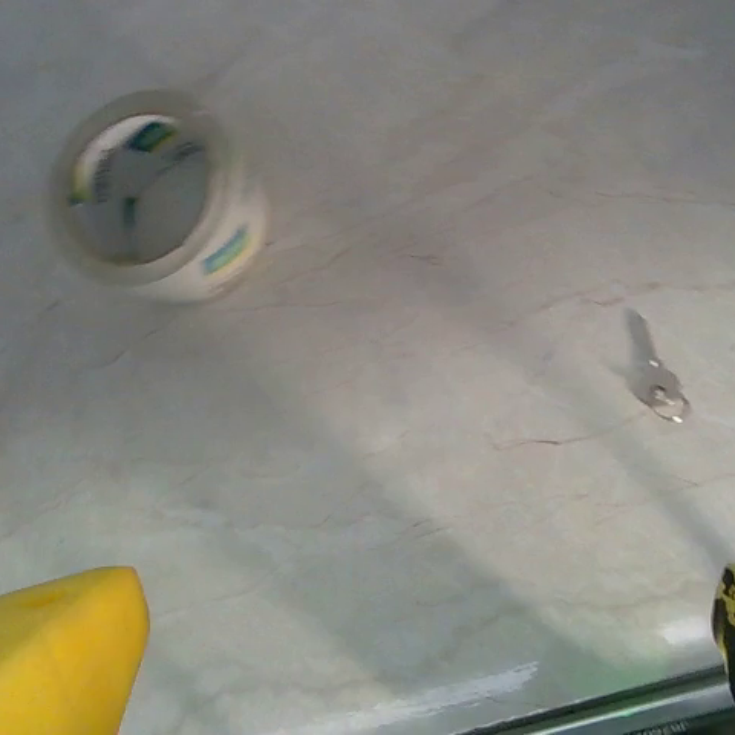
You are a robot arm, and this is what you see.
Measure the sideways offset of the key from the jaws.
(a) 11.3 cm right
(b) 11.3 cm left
(a) 11.3 cm right
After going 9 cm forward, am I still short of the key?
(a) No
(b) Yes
(b) Yes
